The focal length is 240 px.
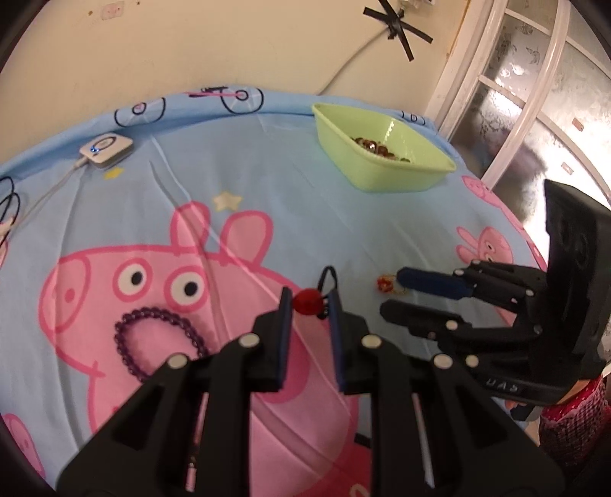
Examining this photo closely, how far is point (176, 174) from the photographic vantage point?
210 millimetres

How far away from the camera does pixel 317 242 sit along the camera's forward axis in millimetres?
193

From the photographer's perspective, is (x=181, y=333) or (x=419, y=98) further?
(x=419, y=98)

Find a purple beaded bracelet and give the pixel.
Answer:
(160,340)

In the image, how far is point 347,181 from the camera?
267 millimetres

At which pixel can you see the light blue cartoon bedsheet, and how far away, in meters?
(267, 184), 0.229 meters

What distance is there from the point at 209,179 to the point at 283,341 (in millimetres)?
189

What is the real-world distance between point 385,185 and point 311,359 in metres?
0.204

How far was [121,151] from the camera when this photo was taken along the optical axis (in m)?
0.205

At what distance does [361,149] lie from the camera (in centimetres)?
21.4

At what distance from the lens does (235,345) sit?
0.248 feet

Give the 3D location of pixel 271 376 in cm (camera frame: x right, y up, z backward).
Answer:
(-1.2, -4.3, -6.7)

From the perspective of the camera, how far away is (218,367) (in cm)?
6.3

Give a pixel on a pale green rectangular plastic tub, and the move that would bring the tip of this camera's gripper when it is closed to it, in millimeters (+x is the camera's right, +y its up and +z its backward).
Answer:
(382, 161), offset (73, 115, -80)

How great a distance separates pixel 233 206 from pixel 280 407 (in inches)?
6.32

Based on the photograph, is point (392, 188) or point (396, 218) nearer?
point (396, 218)

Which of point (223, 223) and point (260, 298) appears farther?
point (223, 223)

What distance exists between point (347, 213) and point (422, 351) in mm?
143

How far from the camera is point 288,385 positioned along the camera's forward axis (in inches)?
4.64

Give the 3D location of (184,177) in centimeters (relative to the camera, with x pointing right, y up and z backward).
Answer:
(-12.4, 6.6, -20.8)
